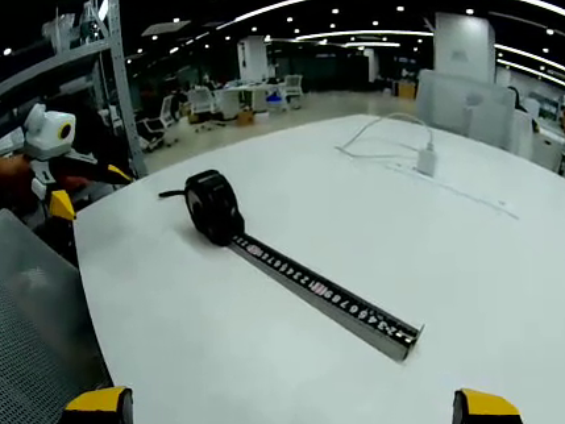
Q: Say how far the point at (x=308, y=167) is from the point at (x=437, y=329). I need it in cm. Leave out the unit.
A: 39.0
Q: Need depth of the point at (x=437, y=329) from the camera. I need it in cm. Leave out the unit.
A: 20.3
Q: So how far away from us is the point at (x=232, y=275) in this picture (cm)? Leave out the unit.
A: 28.5
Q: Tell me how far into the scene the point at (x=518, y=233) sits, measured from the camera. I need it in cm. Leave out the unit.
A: 32.1
